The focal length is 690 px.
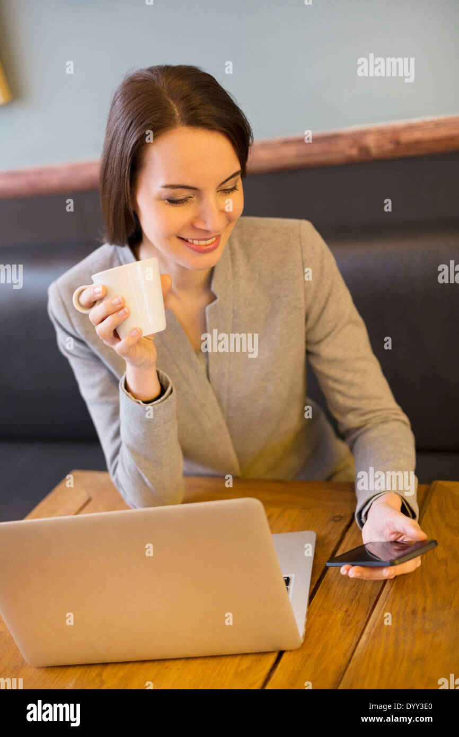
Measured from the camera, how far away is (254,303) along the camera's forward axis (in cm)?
135

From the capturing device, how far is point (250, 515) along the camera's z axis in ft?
2.39

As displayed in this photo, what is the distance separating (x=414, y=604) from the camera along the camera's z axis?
88 cm

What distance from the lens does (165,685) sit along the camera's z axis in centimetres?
81

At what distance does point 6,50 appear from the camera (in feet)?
6.69

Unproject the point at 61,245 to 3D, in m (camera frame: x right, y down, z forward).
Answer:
(-0.49, -0.36, 2.01)

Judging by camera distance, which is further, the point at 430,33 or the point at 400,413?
the point at 430,33

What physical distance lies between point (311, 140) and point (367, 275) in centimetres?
41

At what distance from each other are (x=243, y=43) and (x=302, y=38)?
0.16m

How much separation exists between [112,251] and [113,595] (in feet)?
2.43

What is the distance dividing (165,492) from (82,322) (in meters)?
0.36

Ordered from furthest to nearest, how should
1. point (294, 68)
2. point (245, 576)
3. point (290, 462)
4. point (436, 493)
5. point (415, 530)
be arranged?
point (294, 68) > point (290, 462) > point (436, 493) > point (415, 530) > point (245, 576)

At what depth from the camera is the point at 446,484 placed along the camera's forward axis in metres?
1.17

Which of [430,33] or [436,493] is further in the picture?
[430,33]

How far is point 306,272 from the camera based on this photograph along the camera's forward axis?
133 cm

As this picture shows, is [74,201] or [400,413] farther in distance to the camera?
[74,201]

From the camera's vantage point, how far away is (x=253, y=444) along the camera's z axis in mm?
1438

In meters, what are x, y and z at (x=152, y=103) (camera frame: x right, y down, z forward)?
(-0.12, -0.42, 1.10)

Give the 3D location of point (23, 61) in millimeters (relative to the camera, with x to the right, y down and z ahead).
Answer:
(-607, -901, 2031)

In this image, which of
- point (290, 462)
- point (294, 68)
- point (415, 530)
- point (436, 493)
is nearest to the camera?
point (415, 530)

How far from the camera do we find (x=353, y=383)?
1.30m

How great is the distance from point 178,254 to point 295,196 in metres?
0.81

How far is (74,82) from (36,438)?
1.07 meters
